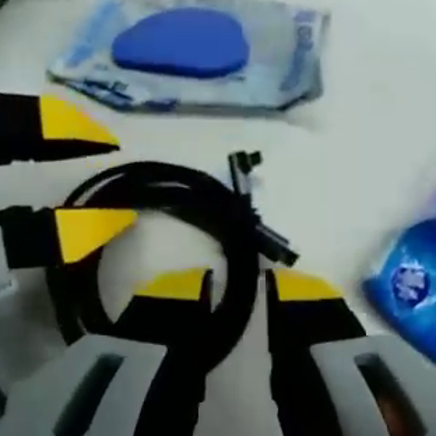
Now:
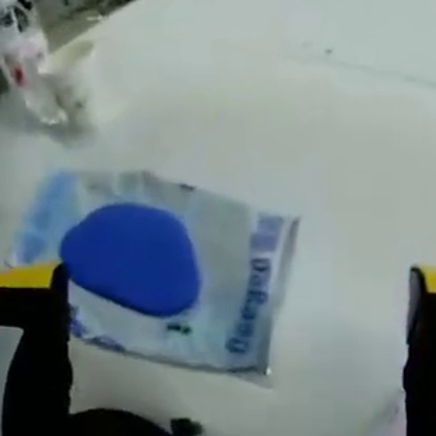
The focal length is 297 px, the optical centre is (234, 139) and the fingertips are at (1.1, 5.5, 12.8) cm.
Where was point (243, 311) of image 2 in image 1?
[291, 62]
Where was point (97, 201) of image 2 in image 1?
[146, 13]
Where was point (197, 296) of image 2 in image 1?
[248, 59]
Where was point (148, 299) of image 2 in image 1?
[203, 63]
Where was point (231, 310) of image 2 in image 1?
[280, 65]
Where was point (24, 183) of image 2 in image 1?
[69, 19]
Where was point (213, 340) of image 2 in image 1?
[265, 85]
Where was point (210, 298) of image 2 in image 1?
[260, 60]
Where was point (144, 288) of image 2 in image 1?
[199, 57]
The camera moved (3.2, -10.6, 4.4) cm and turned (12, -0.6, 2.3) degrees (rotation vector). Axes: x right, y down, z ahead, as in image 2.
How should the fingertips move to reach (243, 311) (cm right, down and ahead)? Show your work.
Same point in image 1: (291, 62)
Lens distortion: too large to triangulate
Depth by eye ≈ 14.3 cm
Right of the camera ≈ 0.5 cm
Down from the camera ≈ 9.5 cm
From the fingertips = (right, down, depth) - fingertips = (0.5, 9.5, 14.3) - (1.1, 5.5, 12.8) = (-0.6, 4.0, 1.5) cm
Would closing now pinch that exact spot? no
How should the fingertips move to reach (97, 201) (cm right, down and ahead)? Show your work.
Same point in image 1: (146, 13)
Lens distortion: too large to triangulate
Depth by eye ≈ 21.7 cm
Right of the camera ≈ -11.1 cm
Down from the camera ≈ 5.1 cm
From the fingertips = (right, down, depth) - fingertips = (-11.1, 5.1, 21.7) - (1.1, 5.5, 12.8) = (-12.2, -0.4, 8.9) cm
Would closing now pinch that exact spot? no
